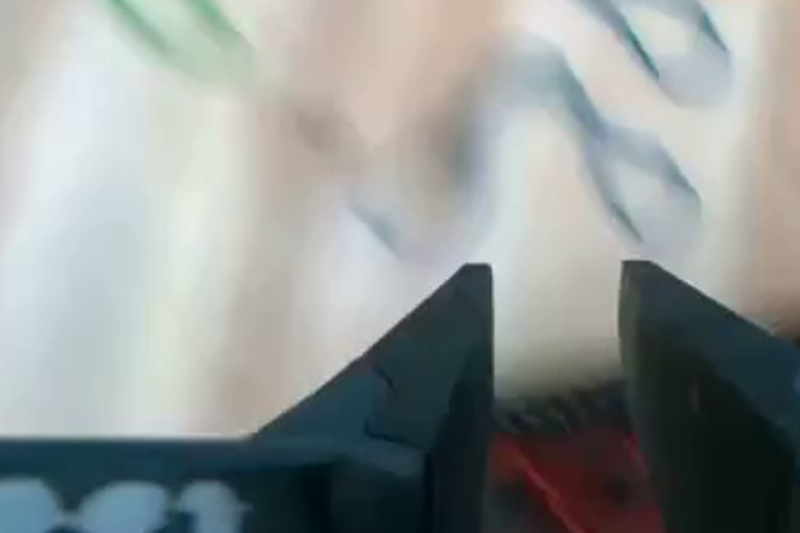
Lining my fingers up with the bin at 588,495 takes a sideways move of 19 millimetres right.
In the wrist camera frame, the gripper points at the bin at 588,495 by going down.
For the fingertips to be even with the bin at 588,495, the arm must advance 89 millimetres.
